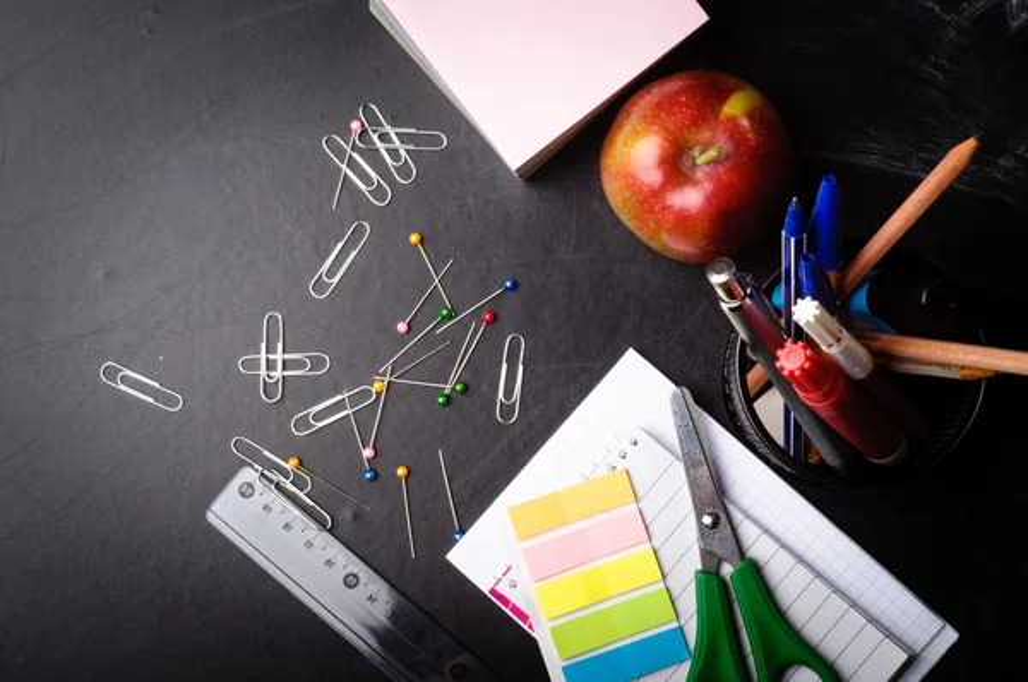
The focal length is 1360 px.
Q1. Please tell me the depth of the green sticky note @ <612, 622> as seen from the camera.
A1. That's 478mm.

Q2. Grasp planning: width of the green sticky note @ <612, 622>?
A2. 12mm, roughly.

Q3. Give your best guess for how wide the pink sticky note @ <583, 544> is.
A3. Somewhere near 13mm.

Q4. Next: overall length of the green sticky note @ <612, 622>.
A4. Roughly 43mm at its longest.

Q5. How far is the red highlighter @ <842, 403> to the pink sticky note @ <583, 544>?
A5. roughly 122mm

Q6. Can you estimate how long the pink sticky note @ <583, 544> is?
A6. It's about 44mm long.

